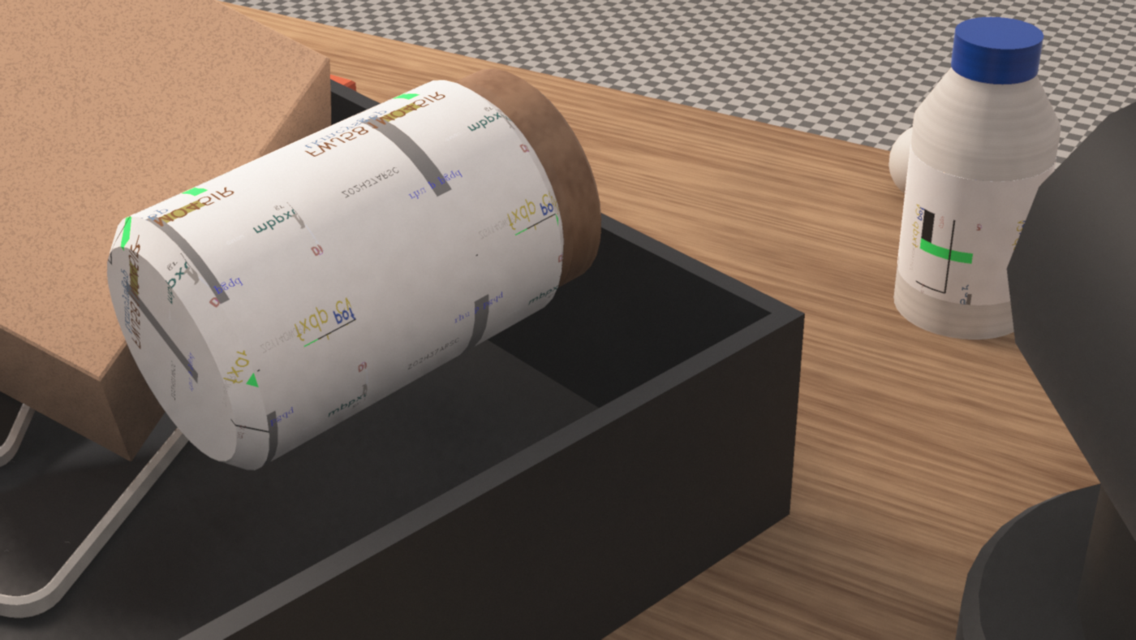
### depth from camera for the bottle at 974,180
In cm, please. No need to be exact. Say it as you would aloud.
Fifty-four centimetres

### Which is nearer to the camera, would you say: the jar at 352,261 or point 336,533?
The jar at 352,261

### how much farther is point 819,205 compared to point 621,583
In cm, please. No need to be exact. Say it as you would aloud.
Twenty-three centimetres

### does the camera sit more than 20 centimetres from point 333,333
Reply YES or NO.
YES

